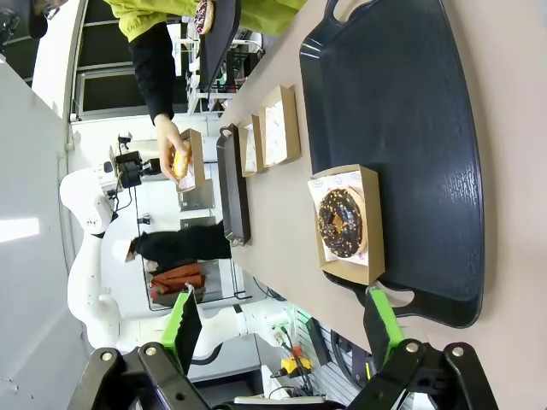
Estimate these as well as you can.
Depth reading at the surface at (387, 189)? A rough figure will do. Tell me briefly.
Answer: It's about 36 cm away.
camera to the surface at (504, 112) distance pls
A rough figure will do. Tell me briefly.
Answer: About 20 cm.
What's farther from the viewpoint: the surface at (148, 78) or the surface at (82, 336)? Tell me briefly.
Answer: The farther one is the surface at (82, 336).
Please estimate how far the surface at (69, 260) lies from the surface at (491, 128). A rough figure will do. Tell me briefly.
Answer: roughly 455 cm
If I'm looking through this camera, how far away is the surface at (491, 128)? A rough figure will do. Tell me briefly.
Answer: The surface at (491, 128) sits about 22 cm away.
